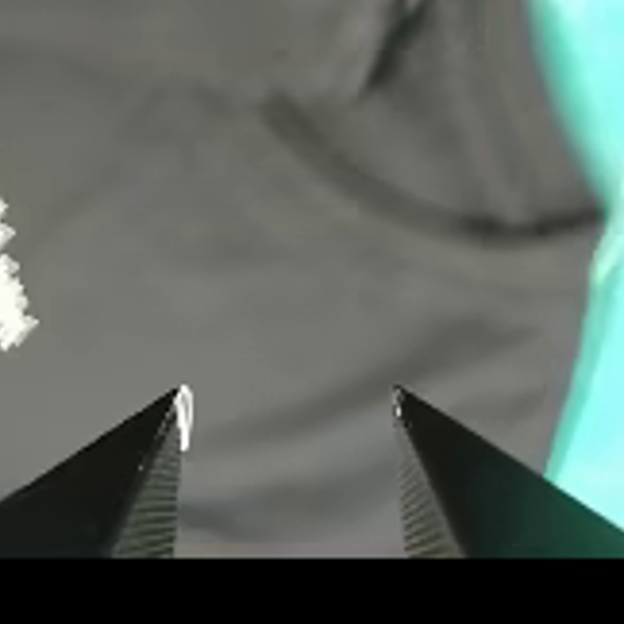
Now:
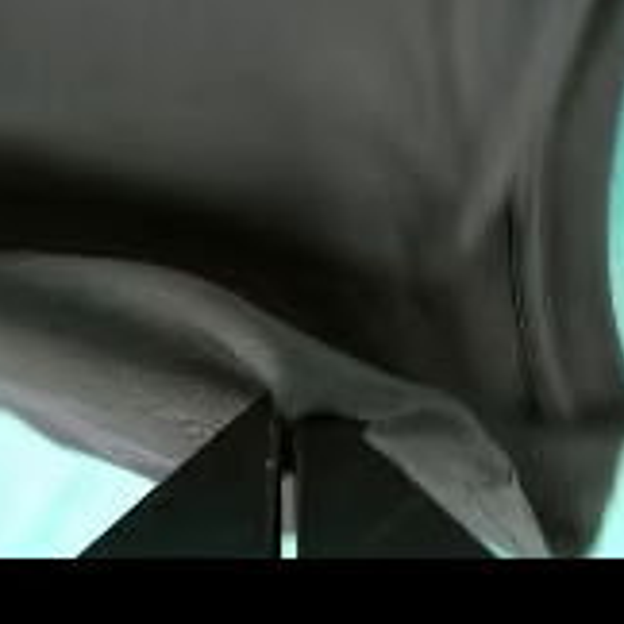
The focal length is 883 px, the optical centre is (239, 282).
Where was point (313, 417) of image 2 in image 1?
on the gripper
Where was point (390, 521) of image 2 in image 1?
on the gripper
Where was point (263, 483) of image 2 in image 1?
on the gripper
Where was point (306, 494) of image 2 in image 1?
on the gripper
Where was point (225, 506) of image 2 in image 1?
on the gripper
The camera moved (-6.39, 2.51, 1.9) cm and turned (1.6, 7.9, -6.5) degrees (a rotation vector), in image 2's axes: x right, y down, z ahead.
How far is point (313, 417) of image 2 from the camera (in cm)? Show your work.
Same point in image 1: it moves with the camera, so can't triangulate
Depth by eye ≈ 15.2 cm
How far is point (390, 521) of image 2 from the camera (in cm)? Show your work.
Same point in image 1: it moves with the camera, so can't triangulate
Depth by eye ≈ 11.2 cm
